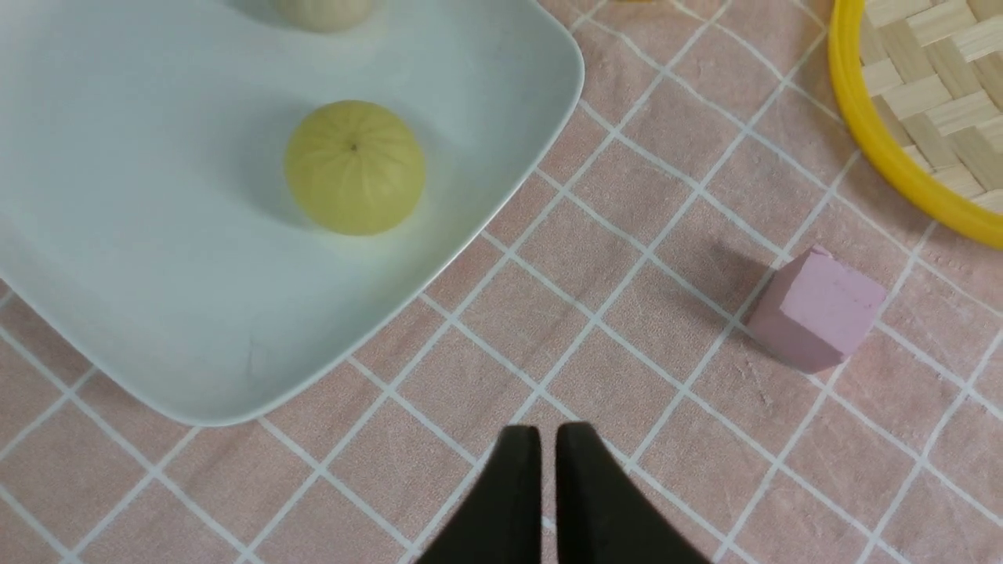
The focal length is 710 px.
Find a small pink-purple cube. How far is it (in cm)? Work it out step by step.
Location: (816, 312)
Edge pixels: (785, 359), (845, 266)
Size in the image = √((845 − 785)² + (359 − 266)²) = 111 px
Real size ≈ 4.5 cm
Depth = focal length × real size ÷ size in the image = 710 × 4.5 ÷ 111 = 28.8 cm
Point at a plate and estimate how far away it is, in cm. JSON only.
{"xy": [214, 300], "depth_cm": 29.9}
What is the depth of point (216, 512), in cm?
27.8
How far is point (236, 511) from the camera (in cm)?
27.9
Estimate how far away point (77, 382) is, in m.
0.290
